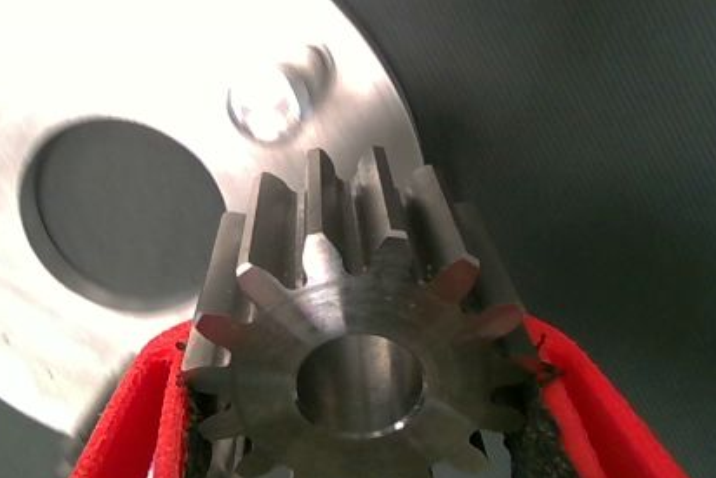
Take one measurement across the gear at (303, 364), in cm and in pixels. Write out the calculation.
Real size ≈ 3.8 cm
Opposite edges: (202, 429), (472, 258)
Size in pixels = sqrt((472 - 202)^2 + (429 - 258)^2) = 320 px
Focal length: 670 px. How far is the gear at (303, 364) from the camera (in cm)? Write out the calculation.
Distance = focal length * real size / size in pixels = 670 * 3.8 / 320 = 8.0 cm
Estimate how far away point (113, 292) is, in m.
0.171
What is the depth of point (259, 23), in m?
0.137
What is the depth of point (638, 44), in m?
0.133
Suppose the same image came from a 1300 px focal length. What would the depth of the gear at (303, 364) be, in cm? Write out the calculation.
Distance = focal length * real size / size in pixels = 1300 * 3.8 / 320 = 15.4 cm
